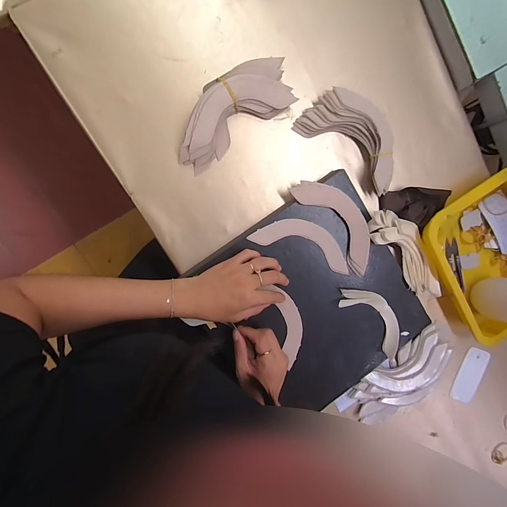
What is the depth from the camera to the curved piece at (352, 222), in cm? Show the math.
Edges: (293, 186), (364, 274)
Real size across the view ≈ 17.0 cm
Apparent size = √((364 − 293)² + (274 − 186)²) = 113 px
Focal length ≈ 290 px
Distance = focal length × real size ÷ apparent size = 290 × 17.0 ÷ 113 = 43.6 cm
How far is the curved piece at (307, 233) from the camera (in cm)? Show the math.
Edges: (247, 236), (348, 272)
Real size across the view ≈ 16.0 cm
Apparent size = √((348 − 247)² + (272 − 236)²) = 107 px
Distance = focal length × real size ÷ apparent size = 290 × 16.0 ÷ 107 = 43.4 cm
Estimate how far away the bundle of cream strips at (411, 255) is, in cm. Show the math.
Edges: (374, 211), (441, 295)
Real size across the view ≈ 16.8 cm
Apparent size = √((441 − 374)² + (295 − 211)²) = 107 px
Distance = focal length × real size ÷ apparent size = 290 × 16.8 ÷ 107 = 45.5 cm
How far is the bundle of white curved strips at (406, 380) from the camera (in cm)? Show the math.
Edges: (357, 417), (449, 344)
Real size across the view ≈ 20.5 cm
Apparent size = √((449 − 357)² + (417 − 344)²) = 117 px
Distance = focal length × real size ÷ apparent size = 290 × 20.5 ÷ 117 = 50.8 cm
